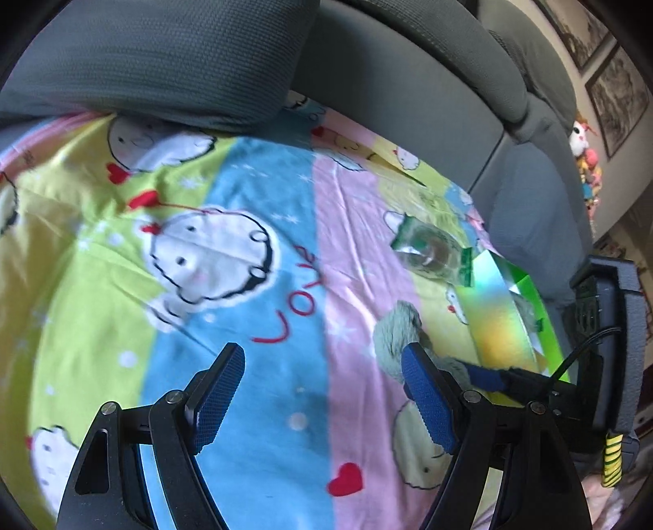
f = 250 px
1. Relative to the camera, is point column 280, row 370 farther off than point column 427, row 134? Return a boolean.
False
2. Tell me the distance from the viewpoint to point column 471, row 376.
About 16.5 cm
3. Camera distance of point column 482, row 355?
About 25.3 cm
